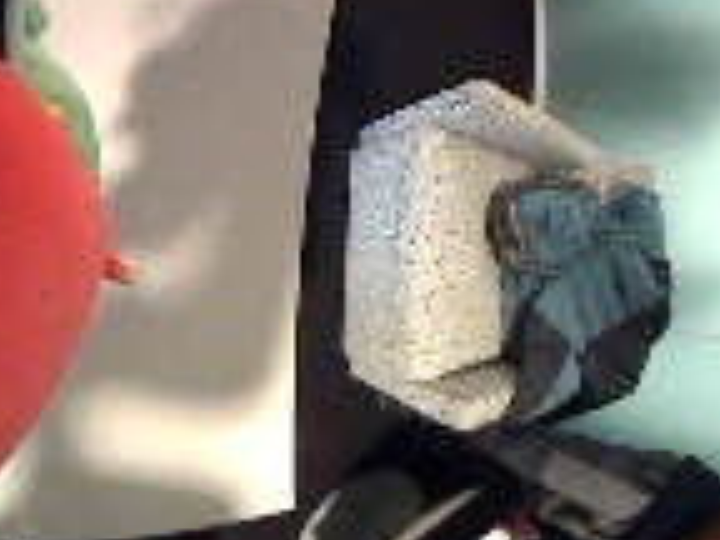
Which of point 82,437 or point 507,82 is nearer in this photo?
point 82,437

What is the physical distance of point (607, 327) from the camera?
0.951 meters

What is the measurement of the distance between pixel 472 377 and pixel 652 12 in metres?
1.991

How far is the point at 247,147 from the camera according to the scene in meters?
0.339

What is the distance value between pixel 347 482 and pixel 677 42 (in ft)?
8.016

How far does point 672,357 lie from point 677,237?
529mm

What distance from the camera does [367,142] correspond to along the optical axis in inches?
45.16

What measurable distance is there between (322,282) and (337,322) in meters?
0.149

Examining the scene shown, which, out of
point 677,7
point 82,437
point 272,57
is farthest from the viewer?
point 677,7

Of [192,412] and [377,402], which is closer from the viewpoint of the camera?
[192,412]

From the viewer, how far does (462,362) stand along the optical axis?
3.203ft

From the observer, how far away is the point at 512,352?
1.041m

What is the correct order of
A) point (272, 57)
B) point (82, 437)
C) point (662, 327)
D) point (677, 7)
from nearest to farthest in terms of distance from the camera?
point (82, 437)
point (272, 57)
point (662, 327)
point (677, 7)

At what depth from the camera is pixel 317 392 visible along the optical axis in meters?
1.245

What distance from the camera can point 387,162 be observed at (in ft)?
3.407

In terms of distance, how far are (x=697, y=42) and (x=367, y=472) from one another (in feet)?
7.894

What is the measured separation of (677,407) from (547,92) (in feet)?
5.835

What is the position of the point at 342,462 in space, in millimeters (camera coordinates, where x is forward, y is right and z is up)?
(1304, -78, -713)

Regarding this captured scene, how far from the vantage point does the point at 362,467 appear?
1.349m

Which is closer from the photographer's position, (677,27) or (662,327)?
(662,327)

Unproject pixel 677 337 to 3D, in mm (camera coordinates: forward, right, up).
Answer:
(1247, 1346, -287)

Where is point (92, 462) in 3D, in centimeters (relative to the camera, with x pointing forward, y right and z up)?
(27.0, -24.2, -16.6)

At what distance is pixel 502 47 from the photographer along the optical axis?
5.719 ft
